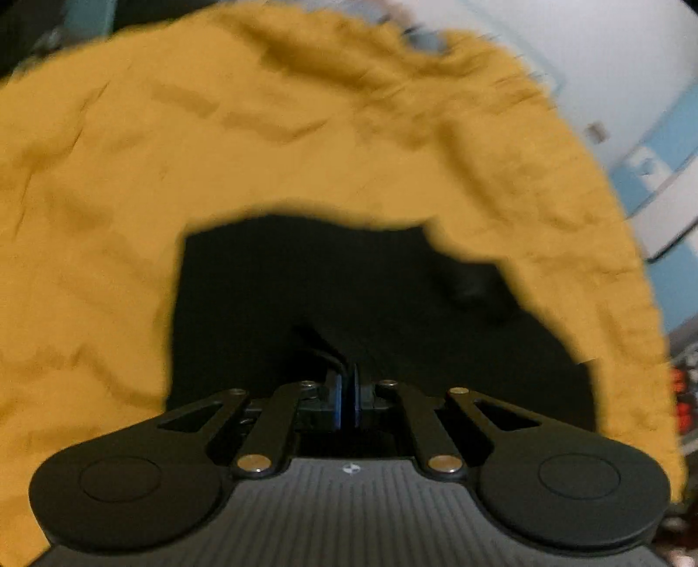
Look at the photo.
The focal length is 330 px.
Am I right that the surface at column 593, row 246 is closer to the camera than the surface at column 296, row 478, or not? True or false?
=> False.
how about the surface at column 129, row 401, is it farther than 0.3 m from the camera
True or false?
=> False.
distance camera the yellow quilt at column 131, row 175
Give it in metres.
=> Approximately 0.220 m.
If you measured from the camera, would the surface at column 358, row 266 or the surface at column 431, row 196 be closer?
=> The surface at column 358, row 266.
